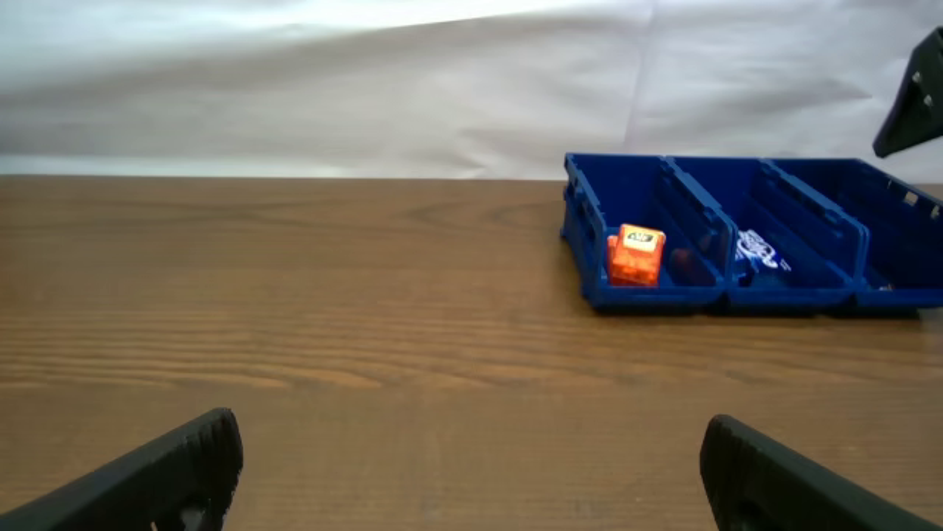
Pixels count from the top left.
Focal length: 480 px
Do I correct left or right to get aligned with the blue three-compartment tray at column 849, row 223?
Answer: right
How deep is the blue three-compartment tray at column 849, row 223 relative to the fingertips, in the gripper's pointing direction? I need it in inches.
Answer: roughly 11.1 in
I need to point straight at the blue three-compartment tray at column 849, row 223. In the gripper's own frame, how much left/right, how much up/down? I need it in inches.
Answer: 10.9 in to the right, 2.2 in down
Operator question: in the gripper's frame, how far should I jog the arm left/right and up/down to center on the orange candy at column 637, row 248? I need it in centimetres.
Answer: 12.5 cm to the right, 8.7 cm down
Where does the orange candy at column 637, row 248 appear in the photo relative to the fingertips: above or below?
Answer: above
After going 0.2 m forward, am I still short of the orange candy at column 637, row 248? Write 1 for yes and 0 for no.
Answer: 1
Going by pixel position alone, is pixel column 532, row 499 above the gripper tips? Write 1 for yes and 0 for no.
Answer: 0
